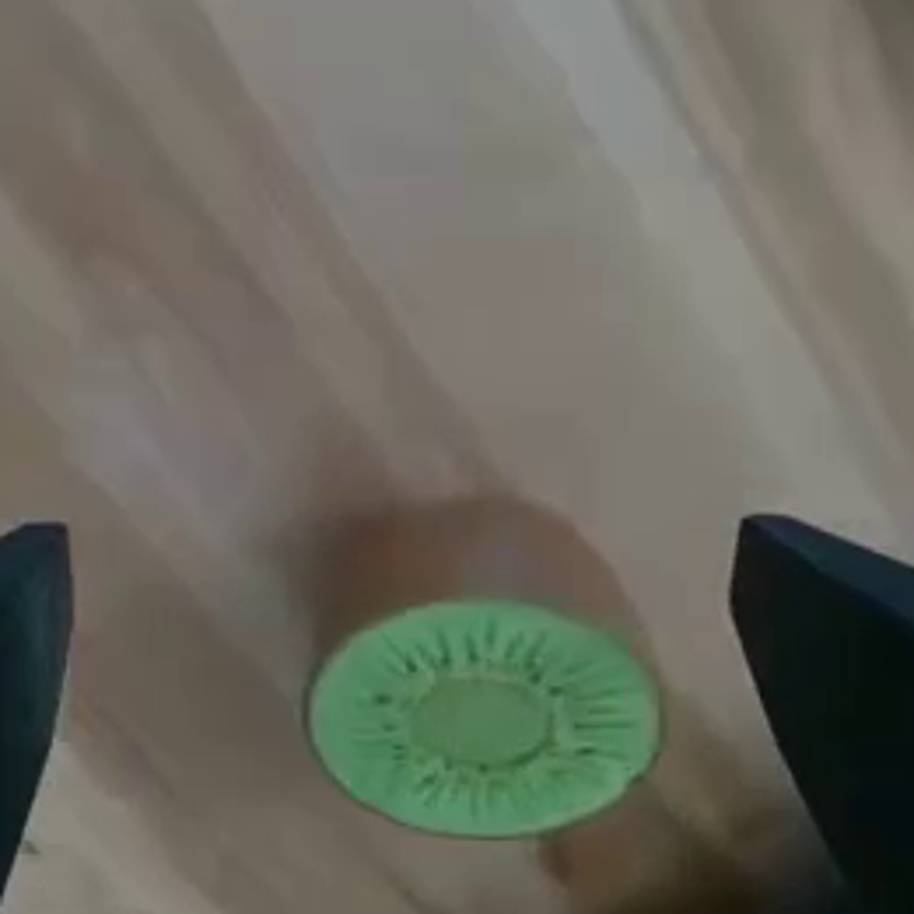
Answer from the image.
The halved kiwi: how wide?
47 millimetres
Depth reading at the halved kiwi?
152 millimetres
